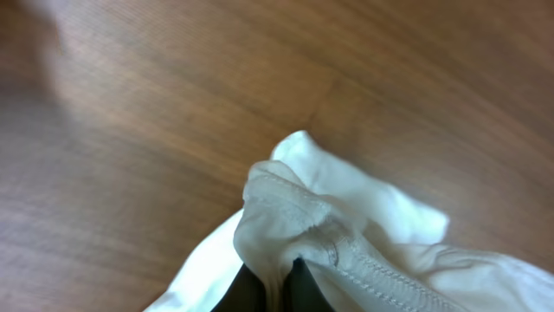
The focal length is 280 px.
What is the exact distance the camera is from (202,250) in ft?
0.64

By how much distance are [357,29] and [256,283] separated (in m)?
0.19

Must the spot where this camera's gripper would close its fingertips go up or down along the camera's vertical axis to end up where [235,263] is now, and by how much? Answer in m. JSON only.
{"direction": "down", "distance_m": 0.041}

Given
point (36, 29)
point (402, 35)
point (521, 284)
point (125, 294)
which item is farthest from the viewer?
point (521, 284)

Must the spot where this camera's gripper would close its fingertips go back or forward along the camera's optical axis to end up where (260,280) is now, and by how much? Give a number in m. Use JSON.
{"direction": "back", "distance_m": 0.026}

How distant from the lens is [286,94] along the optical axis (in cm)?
19.7

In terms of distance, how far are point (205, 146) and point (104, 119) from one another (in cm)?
6.3

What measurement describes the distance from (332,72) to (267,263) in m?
0.16

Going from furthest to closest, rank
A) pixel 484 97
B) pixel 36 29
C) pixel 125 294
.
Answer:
pixel 484 97, pixel 125 294, pixel 36 29

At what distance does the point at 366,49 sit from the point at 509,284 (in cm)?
25.5

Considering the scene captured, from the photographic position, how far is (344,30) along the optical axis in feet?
0.66

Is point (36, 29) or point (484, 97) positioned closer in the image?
point (36, 29)

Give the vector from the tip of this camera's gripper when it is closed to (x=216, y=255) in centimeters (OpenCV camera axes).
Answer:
(-4.1, 3.5, 10.0)

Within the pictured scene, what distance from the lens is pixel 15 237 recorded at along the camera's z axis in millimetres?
169

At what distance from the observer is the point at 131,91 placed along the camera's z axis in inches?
6.86

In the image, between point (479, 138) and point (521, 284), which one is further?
point (521, 284)

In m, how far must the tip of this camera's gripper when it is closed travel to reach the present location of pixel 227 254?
0.11

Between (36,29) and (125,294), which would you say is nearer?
(36,29)

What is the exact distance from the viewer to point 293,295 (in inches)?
2.42

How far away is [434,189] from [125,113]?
24.2 cm

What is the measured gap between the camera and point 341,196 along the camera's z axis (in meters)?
0.21

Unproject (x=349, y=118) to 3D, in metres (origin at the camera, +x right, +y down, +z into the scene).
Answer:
(0.053, -0.029, 0.210)

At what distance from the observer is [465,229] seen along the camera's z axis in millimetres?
247

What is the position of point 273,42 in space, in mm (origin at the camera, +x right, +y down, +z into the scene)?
(-3, -77, 191)

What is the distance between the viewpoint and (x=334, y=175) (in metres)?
0.20

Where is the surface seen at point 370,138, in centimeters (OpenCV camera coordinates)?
(7.1, -1.4, 21.6)

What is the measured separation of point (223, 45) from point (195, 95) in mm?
38
